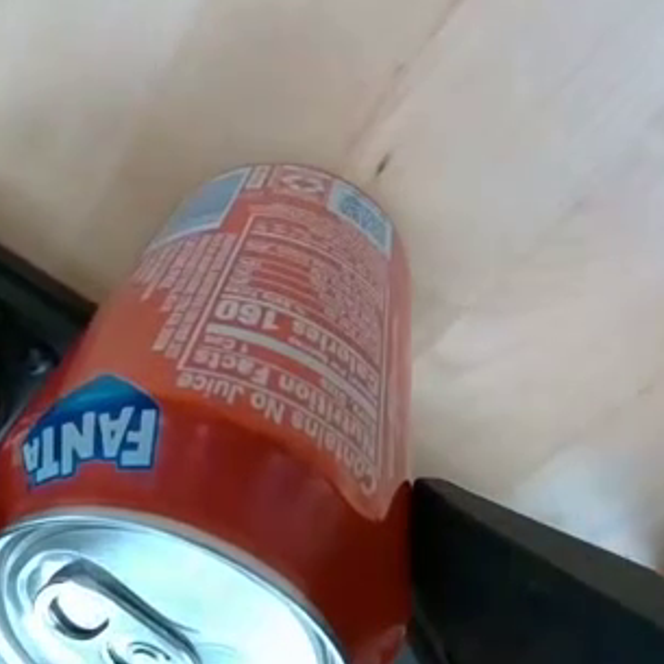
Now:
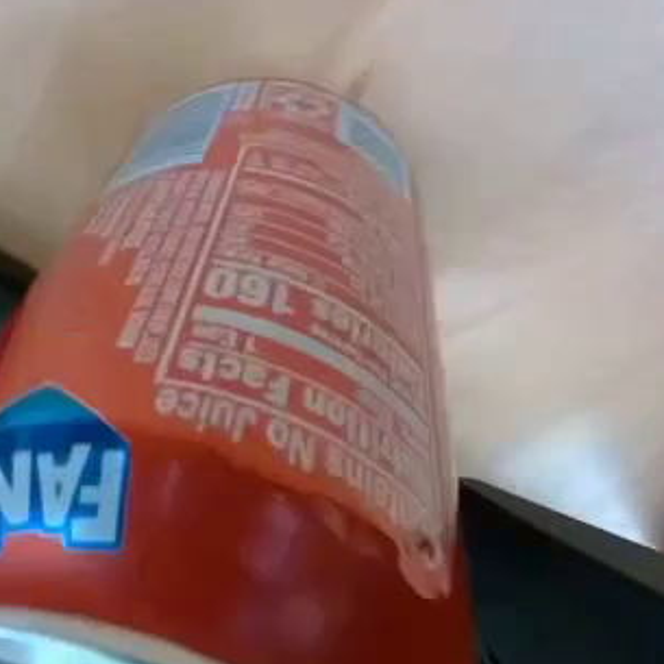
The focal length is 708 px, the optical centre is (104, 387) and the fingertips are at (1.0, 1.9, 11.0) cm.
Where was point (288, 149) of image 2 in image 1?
[286, 217]
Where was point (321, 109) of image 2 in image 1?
[317, 187]
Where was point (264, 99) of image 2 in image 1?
[273, 179]
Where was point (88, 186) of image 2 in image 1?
[138, 245]
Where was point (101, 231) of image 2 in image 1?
[144, 277]
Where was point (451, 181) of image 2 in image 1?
[451, 249]
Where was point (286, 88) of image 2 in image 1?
[291, 170]
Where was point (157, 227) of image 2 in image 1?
[184, 273]
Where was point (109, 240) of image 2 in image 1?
[150, 282]
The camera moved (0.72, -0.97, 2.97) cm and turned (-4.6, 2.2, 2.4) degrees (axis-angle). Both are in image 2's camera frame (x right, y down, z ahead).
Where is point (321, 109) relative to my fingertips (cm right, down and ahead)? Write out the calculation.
Same point in image 1: (317, 187)
Lens distortion: too large to triangulate
Estimated depth ≈ 11.7 cm
Right of the camera = (x − centre x) × depth / focal length = (321 − 104) × 11.7 / 708 = 3.6 cm
Down from the camera = (y − centre y) × depth / focal length = (109 − 387) × 11.7 / 708 = -4.6 cm
From the fingertips = (right, down, depth) − fingertips = (3.6, -4.6, 11.7) − (1.0, 1.9, 11.0) = (2.6, -6.5, 0.7) cm
Between the fingers? no
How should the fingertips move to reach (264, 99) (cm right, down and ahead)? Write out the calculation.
Same point in image 1: (273, 179)
Lens distortion: too large to triangulate
Estimated depth ≈ 11.8 cm
Right of the camera = (x − centre x) × depth / focal length = (264 − 104) × 11.8 / 708 = 2.7 cm
Down from the camera = (y − centre y) × depth / focal length = (99 − 387) × 11.8 / 708 = -4.8 cm
From the fingertips = (right, down, depth) − fingertips = (2.7, -4.8, 11.8) − (1.0, 1.9, 11.0) = (1.7, -6.7, 0.8) cm
Between the fingers? no
